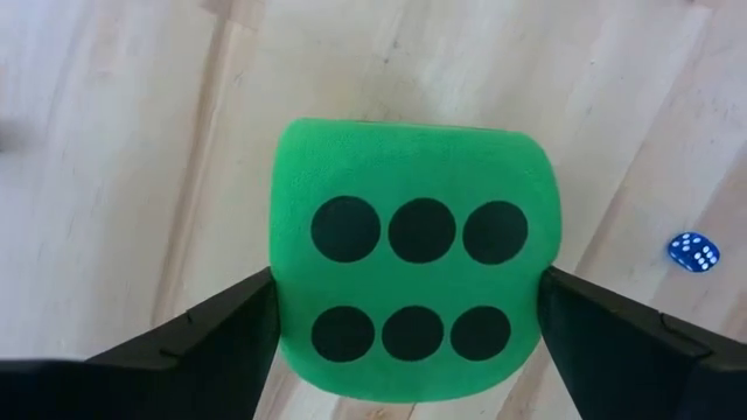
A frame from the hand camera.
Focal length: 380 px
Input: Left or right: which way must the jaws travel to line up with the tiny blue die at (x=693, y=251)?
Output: My answer: right.
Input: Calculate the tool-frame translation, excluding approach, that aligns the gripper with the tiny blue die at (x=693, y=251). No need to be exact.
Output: Move 14 cm to the right and 2 cm down.
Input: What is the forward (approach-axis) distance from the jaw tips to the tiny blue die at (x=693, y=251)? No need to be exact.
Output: Something like 7 cm.
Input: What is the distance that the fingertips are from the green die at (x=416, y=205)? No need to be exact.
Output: The gap is 3 cm.
